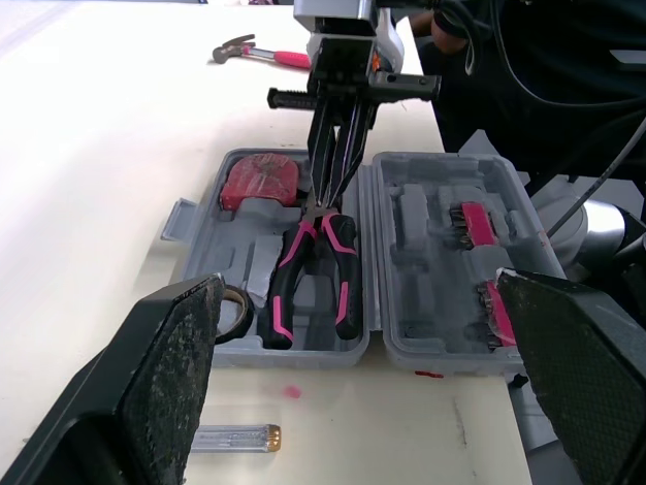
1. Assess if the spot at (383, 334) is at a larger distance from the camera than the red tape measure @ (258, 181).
No
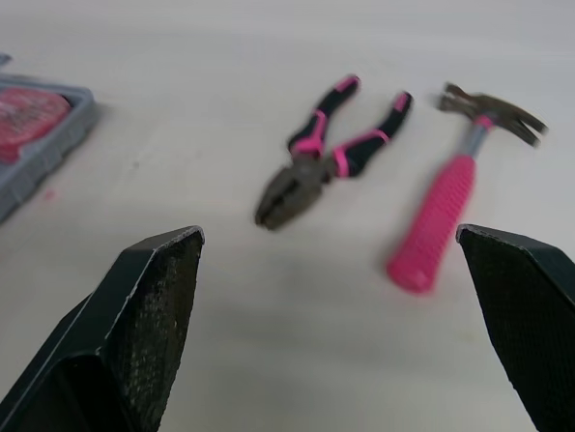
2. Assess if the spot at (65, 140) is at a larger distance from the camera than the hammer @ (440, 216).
Yes
